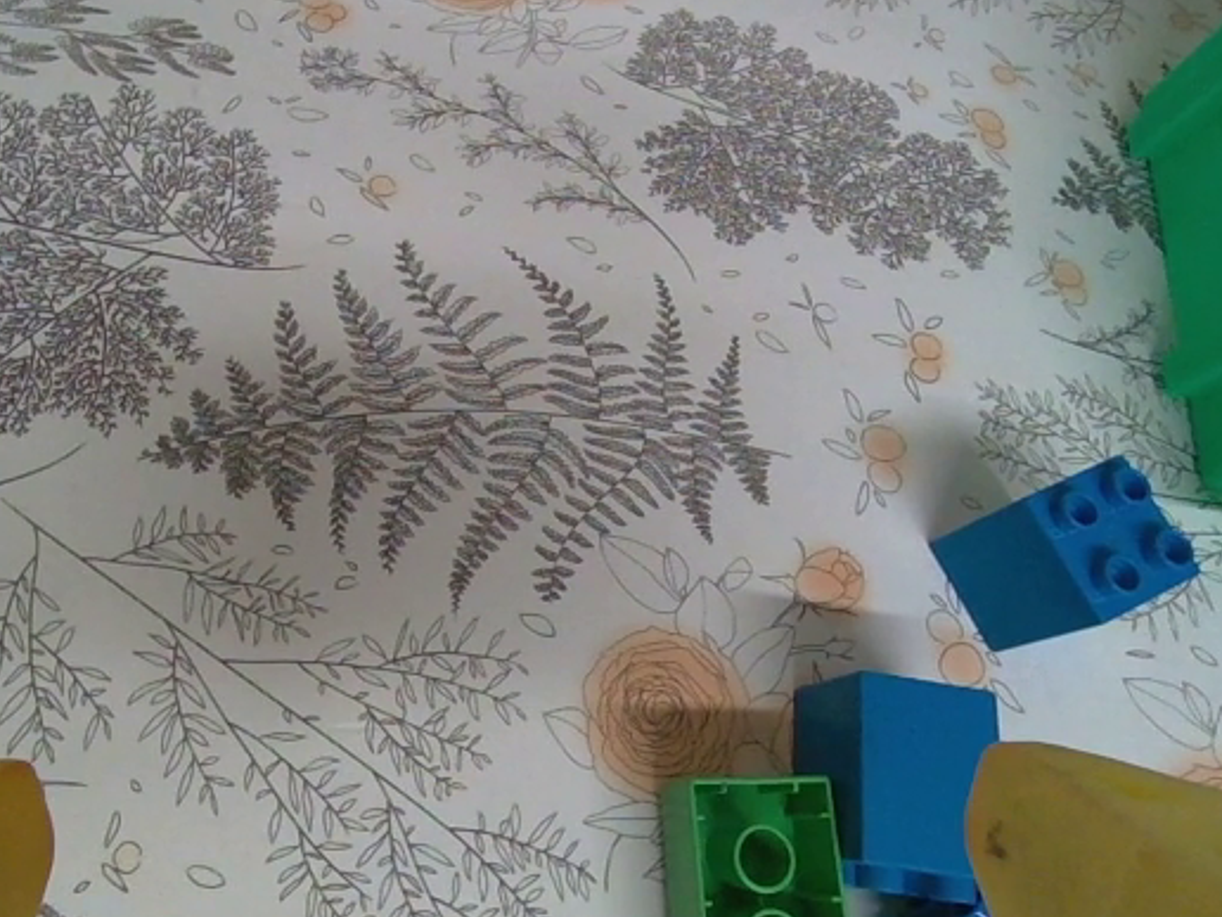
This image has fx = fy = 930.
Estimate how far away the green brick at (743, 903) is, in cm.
18.9
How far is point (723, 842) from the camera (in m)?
0.193
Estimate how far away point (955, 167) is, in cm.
29.6
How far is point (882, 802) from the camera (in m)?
0.186
